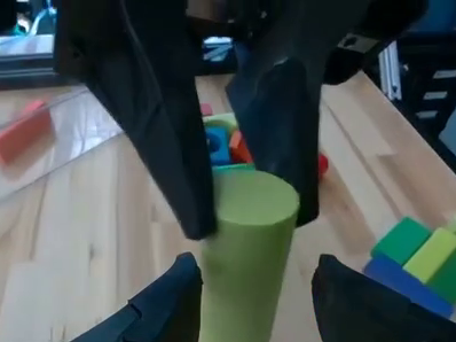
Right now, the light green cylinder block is 0.007 m from the gripper tips.
